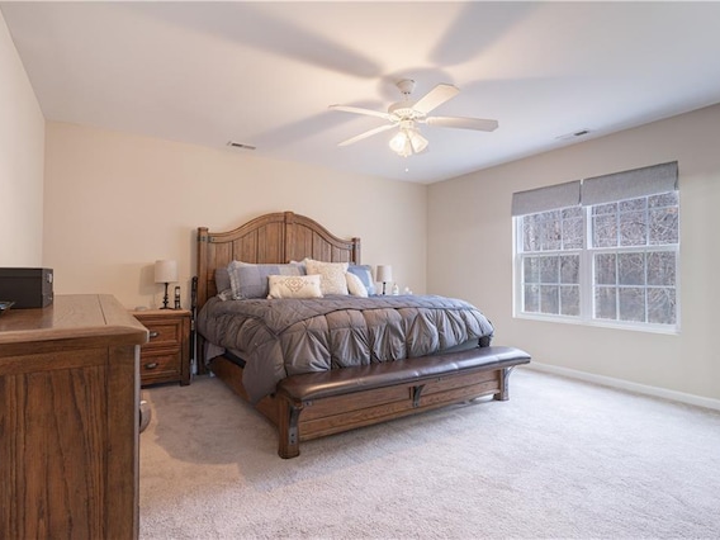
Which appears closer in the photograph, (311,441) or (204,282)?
(311,441)

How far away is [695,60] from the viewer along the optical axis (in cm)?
245

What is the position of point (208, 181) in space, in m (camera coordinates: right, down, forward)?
(-1.63, -0.95, 4.08)

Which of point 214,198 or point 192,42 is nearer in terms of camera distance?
point 192,42

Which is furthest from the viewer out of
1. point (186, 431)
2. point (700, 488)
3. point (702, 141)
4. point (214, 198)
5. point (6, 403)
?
point (214, 198)

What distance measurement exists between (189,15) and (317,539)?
251 centimetres

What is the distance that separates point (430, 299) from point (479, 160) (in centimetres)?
214

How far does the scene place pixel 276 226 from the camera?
14.5ft

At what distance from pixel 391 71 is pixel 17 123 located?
234 cm

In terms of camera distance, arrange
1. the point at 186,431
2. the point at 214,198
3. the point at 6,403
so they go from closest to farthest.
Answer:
1. the point at 6,403
2. the point at 186,431
3. the point at 214,198

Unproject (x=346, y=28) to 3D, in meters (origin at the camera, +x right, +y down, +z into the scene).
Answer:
(-0.07, -1.29, 2.06)

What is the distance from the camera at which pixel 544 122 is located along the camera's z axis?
3.39 meters

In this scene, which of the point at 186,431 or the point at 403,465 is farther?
the point at 186,431

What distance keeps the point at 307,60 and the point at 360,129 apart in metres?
1.23

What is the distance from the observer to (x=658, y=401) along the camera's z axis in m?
3.25

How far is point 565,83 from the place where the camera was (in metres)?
2.69

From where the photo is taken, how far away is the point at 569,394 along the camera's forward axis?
3384 millimetres

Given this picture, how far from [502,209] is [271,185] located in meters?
2.77

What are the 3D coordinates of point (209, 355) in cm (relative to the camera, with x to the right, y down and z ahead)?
(-145, 82, 365)

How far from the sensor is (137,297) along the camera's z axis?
371 centimetres

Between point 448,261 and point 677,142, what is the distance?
2711 mm

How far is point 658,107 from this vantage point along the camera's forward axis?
3138 mm

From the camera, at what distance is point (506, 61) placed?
7.85 ft
